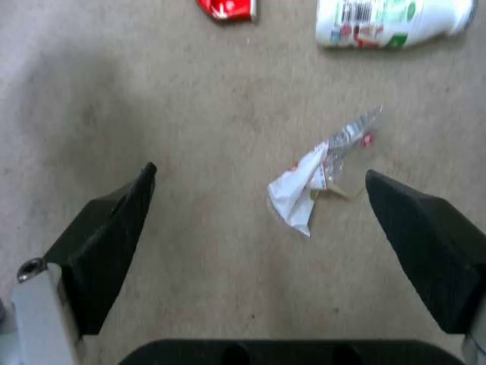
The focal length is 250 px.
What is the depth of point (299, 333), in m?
0.212
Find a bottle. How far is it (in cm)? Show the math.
Position in the image: (348, 23)
Edges: (316, 24), (469, 24)
Size in the image = 469 - 316 = 153 px
True size: about 13.8 cm
Distance from the camera = focal length * true size / size in the image = 250 * 13.8 / 153 = 22.5 cm
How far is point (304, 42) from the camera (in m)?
0.273
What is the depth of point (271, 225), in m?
0.236
